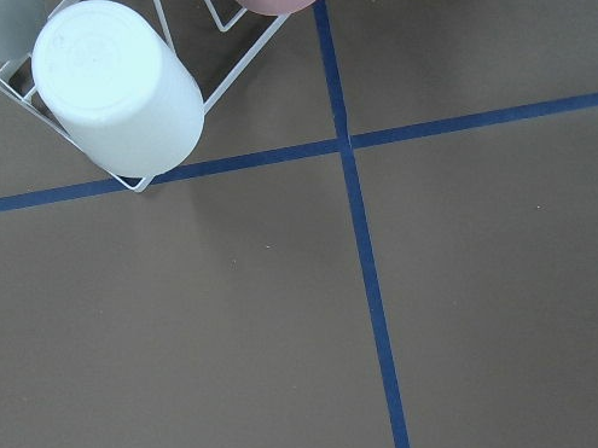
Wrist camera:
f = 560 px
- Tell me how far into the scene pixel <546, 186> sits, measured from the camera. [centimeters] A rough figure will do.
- 41 cm.
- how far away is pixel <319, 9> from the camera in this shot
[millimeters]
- 417 mm.
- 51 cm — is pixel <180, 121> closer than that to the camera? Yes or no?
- Yes.
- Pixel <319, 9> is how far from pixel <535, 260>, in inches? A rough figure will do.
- 9 in.
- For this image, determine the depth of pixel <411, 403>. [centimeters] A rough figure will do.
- 39 cm.
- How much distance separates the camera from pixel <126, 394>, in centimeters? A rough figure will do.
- 38 cm.
